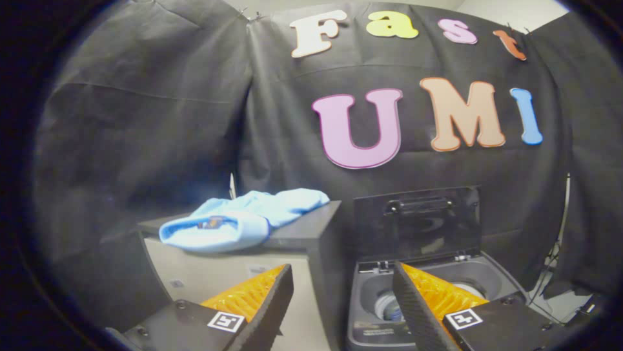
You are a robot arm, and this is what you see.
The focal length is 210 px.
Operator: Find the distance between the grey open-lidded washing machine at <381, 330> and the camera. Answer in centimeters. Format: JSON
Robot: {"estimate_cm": 24.9}
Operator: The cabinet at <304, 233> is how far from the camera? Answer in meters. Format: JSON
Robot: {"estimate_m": 0.269}
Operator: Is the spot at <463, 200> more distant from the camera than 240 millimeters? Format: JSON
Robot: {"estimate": true}
